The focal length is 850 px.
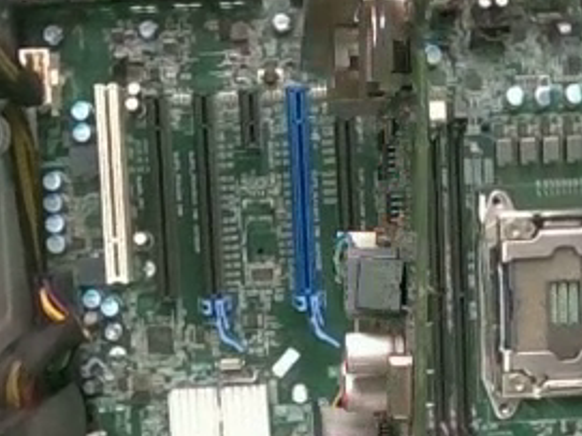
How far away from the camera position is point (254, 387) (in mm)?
373

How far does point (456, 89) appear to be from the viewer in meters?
0.377

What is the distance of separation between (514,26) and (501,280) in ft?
0.368

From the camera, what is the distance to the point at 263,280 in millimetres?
376

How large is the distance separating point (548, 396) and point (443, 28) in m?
0.171

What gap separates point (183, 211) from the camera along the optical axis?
0.377 m

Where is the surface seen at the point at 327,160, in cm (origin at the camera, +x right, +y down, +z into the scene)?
(1.6, -2.5, 37.6)

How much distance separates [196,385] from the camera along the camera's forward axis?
0.377m

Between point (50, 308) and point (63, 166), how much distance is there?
0.218 feet

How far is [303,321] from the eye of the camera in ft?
1.238

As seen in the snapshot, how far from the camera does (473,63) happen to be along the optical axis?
1.237 ft

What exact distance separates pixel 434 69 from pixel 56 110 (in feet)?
0.545

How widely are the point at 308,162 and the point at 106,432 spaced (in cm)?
15.1

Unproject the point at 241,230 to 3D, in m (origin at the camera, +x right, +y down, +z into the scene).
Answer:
(-0.022, 0.006, 0.377)

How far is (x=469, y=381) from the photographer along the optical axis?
37.7 centimetres

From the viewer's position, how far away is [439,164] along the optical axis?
0.376m

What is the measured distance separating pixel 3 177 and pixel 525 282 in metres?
0.229

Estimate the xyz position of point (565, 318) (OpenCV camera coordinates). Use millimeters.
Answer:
(123, 45, 375)
